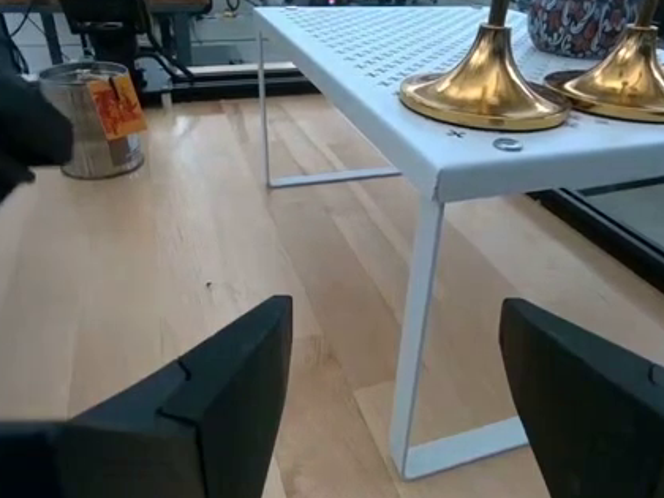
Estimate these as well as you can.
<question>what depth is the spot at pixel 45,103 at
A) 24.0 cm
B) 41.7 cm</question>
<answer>A)</answer>
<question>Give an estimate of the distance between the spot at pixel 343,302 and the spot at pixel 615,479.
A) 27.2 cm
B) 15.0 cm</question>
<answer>A)</answer>
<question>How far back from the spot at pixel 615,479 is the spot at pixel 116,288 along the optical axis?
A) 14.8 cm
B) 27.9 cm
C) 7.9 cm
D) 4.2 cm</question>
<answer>B)</answer>
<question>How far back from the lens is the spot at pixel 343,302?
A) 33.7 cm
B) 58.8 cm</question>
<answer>A)</answer>
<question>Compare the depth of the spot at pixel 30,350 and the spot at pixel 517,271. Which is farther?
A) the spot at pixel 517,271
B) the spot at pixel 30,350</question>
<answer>A)</answer>
